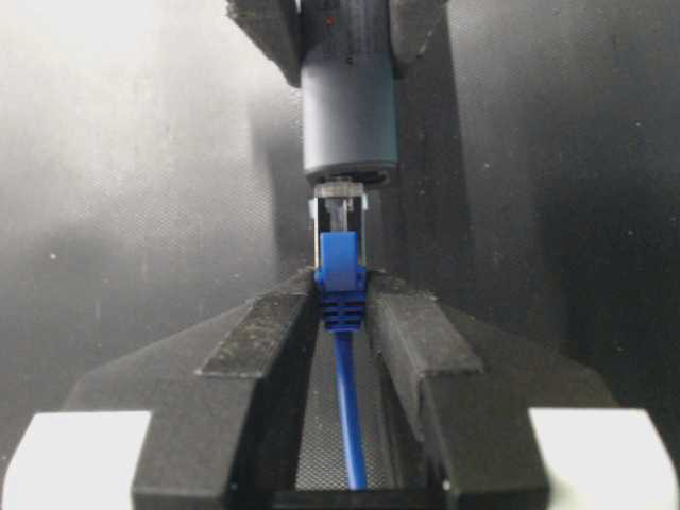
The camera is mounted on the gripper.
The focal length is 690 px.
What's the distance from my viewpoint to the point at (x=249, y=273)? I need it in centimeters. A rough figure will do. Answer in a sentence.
The distance between the lens and the point at (x=249, y=273) is 21 centimeters.
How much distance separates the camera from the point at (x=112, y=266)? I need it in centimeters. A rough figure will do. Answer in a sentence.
The point at (x=112, y=266) is at a depth of 22 centimeters.
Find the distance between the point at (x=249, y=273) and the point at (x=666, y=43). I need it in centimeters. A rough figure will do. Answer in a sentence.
Measured point to point, the point at (x=249, y=273) and the point at (x=666, y=43) are 15 centimeters apart.
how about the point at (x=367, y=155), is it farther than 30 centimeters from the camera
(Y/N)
N
